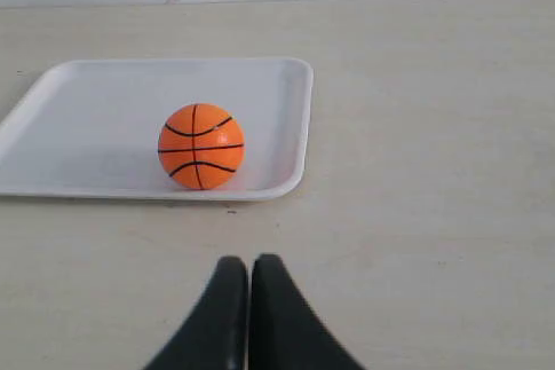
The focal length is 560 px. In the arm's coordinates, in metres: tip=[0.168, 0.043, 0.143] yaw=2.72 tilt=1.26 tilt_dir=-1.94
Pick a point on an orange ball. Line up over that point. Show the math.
Orange ball: at (199, 148)
Going straight down, the gripper lands: below the image
Offset right in the image: about -0.050 m
Offset up in the image: about 0.215 m
Image right, in the arm's axes = (cos(yaw), sin(yaw)) = (cos(2.72), sin(2.72)) = (-0.912, 0.409)
Image up, in the arm's axes = (-sin(yaw), cos(yaw)) = (-0.409, -0.912)
Move = offset right * image right + offset up * image up = -0.050 * (-0.912, 0.409) + 0.215 * (-0.409, -0.912) = (-0.042, -0.217) m
New position = tip + move = (0.168, 0.043) + (-0.042, -0.217) = (0.126, -0.174) m
Distance to move = sqrt((-0.042)^2 + (-0.217)^2) = 0.221 m
Lined up to begin with (within 0.02 m)? 0.221 >= 0.02, so no
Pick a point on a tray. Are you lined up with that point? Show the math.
Tray: at (71, 124)
Going straight down, the gripper lands: below the image
Offset right in the image: about -0.180 m
Offset up in the image: about 0.323 m
Image right, in the arm's axes = (cos(yaw), sin(yaw)) = (cos(2.72), sin(2.72)) = (-0.912, 0.409)
Image up, in the arm's axes = (-sin(yaw), cos(yaw)) = (-0.409, -0.912)
Move = offset right * image right + offset up * image up = -0.180 * (-0.912, 0.409) + 0.323 * (-0.409, -0.912) = (0.032, -0.368) m
New position = tip + move = (0.168, 0.043) + (0.032, -0.368) = (0.200, -0.325) m
Distance to move = sqrt(0.032^2 + (-0.368)^2) = 0.369 m
Lined up (within 0.02 m)? 0.369 >= 0.02, so no
